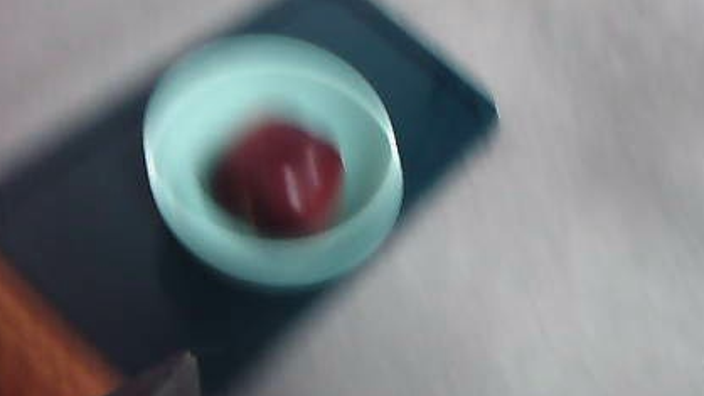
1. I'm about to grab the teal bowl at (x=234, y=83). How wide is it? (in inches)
4.8 in
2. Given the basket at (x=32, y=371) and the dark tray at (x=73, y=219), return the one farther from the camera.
the dark tray
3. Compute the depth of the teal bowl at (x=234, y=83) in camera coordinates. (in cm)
41.5 cm
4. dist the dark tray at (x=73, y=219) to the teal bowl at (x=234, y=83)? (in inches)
4.2 in
